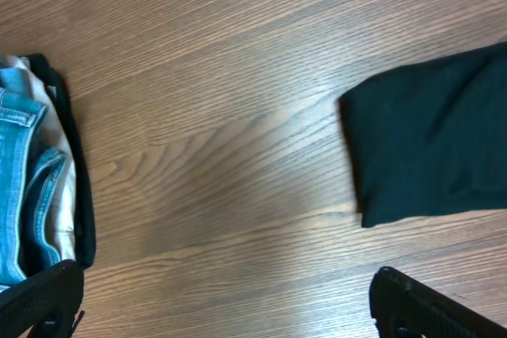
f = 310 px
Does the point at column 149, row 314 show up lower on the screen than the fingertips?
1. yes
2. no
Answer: 1.
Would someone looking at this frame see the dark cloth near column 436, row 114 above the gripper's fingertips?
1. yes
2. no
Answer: 1.
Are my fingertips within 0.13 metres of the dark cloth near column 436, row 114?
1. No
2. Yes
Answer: 1.
